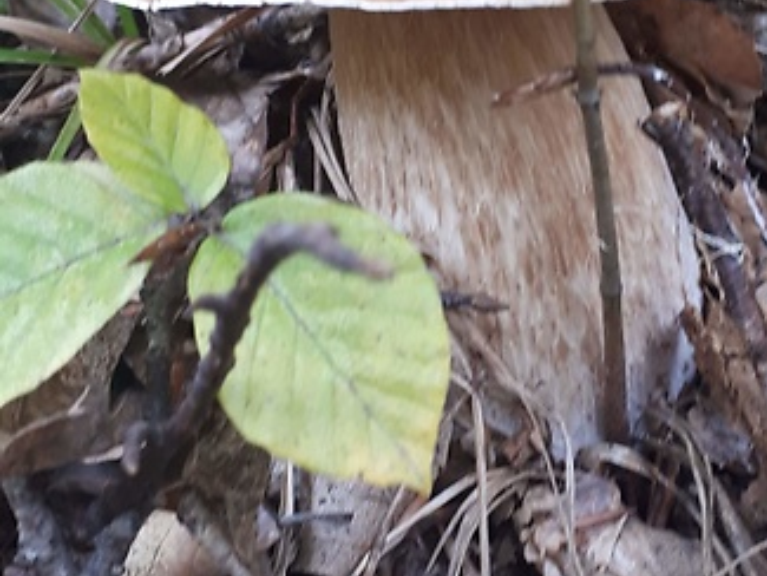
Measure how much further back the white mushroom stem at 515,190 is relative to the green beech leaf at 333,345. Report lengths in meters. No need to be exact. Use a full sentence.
From the viewpoint, the white mushroom stem at 515,190 is farther than the green beech leaf at 333,345 by approximately 0.12m.

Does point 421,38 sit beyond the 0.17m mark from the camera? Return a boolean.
true

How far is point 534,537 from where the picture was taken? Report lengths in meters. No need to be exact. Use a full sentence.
The depth at point 534,537 is 0.35m.

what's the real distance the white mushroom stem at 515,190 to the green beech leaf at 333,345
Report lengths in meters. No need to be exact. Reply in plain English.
Straight-line distance, the white mushroom stem at 515,190 to the green beech leaf at 333,345: 0.12m.

